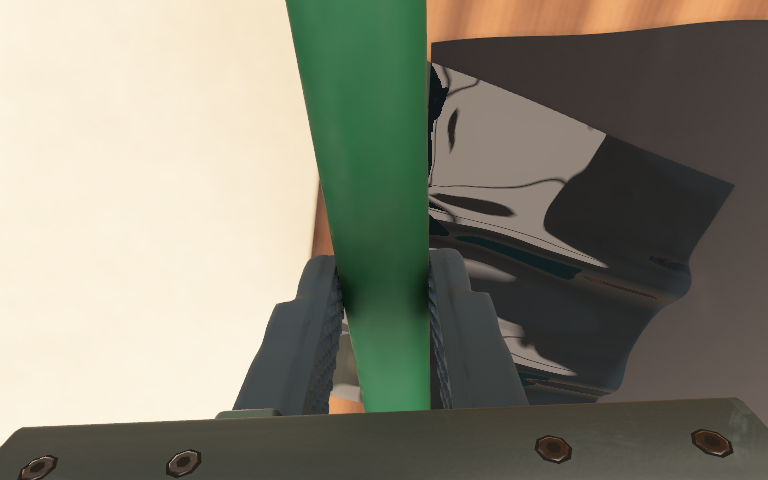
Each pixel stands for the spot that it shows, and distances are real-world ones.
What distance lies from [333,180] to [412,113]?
2.5 cm

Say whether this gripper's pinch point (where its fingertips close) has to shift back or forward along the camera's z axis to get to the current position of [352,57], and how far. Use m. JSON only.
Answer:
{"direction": "back", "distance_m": 0.067}

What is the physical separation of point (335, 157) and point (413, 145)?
0.02m

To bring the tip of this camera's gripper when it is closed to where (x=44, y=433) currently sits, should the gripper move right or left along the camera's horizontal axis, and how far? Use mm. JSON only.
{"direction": "left", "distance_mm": 52}

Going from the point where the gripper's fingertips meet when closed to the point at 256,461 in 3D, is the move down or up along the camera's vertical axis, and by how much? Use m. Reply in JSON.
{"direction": "down", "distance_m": 0.018}

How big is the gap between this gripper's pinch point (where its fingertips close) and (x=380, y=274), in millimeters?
25

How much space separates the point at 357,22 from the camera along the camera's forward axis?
0.302 feet

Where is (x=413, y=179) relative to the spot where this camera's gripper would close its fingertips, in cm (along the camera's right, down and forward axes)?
(0.7, -2.7, -4.4)

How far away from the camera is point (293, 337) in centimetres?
11.7

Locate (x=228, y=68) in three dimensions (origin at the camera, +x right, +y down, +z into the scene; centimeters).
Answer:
(-8.8, -9.7, 28.2)

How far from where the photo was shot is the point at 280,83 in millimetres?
285

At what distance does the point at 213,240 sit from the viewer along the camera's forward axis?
327 millimetres

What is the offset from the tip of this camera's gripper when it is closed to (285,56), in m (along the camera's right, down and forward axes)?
(-0.056, -0.116, 0.115)

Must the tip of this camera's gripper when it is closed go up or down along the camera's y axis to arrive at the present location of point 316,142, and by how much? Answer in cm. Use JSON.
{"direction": "up", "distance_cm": 3.5}

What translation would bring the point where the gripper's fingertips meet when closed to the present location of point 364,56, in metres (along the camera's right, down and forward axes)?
(-0.004, -0.048, -0.067)

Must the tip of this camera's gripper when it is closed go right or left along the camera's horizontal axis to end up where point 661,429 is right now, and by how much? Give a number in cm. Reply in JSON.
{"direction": "right", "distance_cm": 3.8}

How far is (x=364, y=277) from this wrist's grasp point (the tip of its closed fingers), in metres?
0.02

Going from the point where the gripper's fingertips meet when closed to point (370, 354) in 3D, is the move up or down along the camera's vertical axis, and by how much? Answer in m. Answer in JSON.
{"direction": "down", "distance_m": 0.026}

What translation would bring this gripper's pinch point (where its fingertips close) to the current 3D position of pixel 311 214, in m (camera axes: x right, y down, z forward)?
(-0.047, -0.029, 0.155)

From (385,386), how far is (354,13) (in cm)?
12.9
